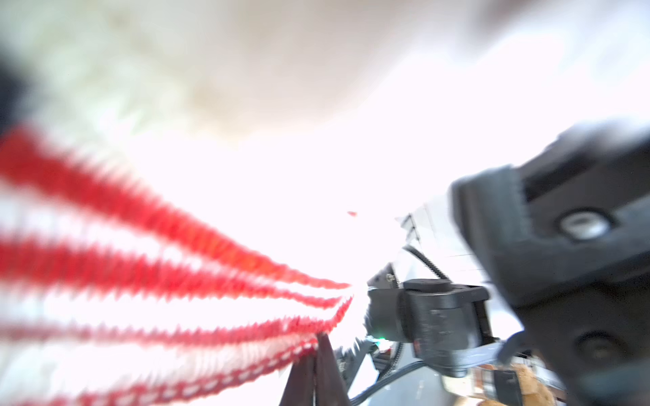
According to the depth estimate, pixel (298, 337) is 131 millimetres from the camera.
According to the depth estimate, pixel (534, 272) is 68 millimetres from the camera.
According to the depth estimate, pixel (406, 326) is 268 millimetres from the camera.
